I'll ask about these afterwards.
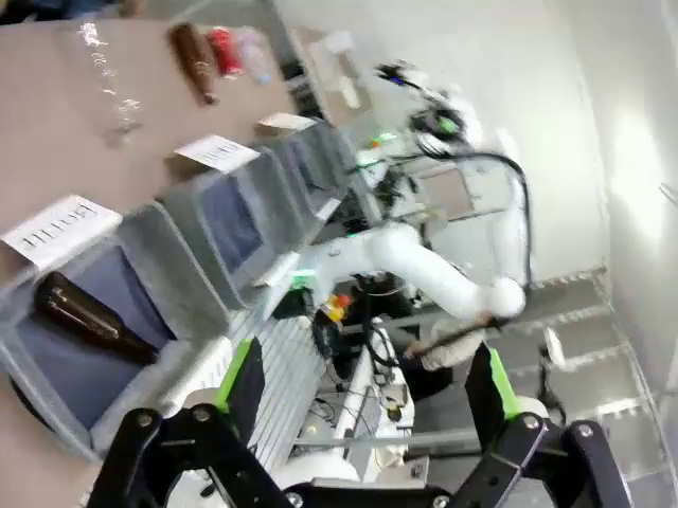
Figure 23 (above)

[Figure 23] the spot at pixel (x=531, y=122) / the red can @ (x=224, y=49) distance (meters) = 3.1
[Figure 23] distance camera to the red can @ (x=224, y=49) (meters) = 0.8
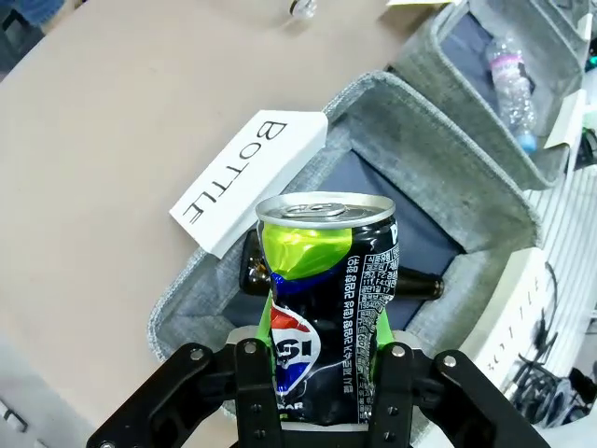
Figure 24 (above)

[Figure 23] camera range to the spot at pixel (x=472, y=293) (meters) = 1.0
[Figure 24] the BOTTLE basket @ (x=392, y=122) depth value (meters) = 0.3
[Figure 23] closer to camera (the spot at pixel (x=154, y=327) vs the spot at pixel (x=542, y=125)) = spot at pixel (x=154, y=327)
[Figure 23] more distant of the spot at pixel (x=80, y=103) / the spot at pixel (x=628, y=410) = spot at pixel (x=628, y=410)
